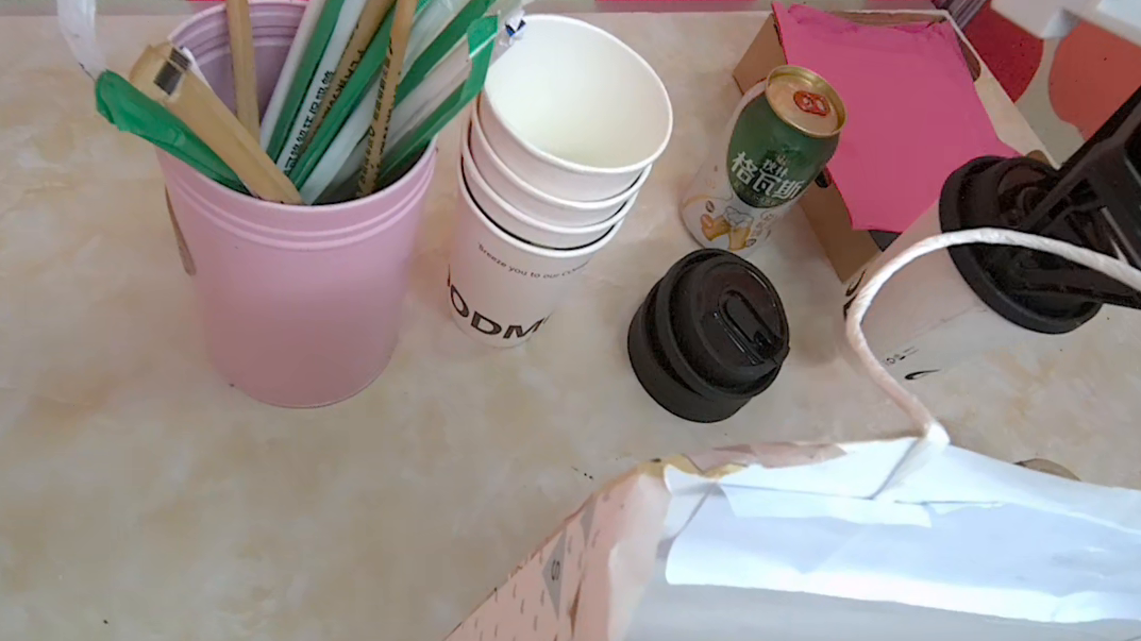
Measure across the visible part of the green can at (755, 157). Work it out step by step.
Real span ≈ 5.5 cm
Endpoints: (729, 140), (804, 189)
Span in the image = sqrt((804 - 729)^2 + (189 - 140)^2) = 90 px
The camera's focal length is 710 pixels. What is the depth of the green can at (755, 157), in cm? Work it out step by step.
Depth = focal length * real span / span in the image = 710 * 5.5 / 90 = 43.4 cm
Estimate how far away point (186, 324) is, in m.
0.387
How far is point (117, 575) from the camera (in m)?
0.327
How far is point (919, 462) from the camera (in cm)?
13.9
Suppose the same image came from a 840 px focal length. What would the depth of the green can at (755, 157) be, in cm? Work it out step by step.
Depth = focal length * real span / span in the image = 840 * 5.5 / 90 = 51.3 cm
